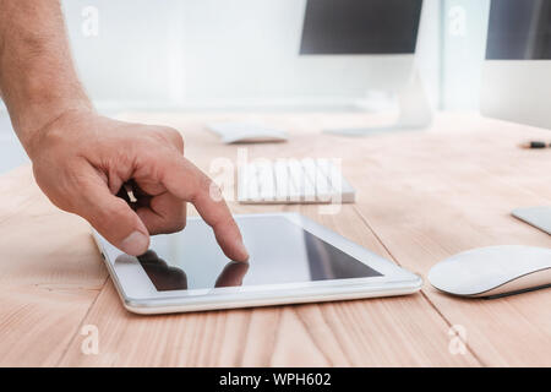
Query: The tablet screen at (261, 267) vs the white keyboard, which is nearer the lens?
1: the tablet screen 2: the white keyboard
Result: 1
Query: So which is larger, the tablet screen at (261, 267) or else the white tablet?
1: the white tablet 2: the tablet screen
Result: 1
Query: Hey, which is nearer the camera, the white tablet or the monitor stand?
1: the white tablet 2: the monitor stand
Result: 1
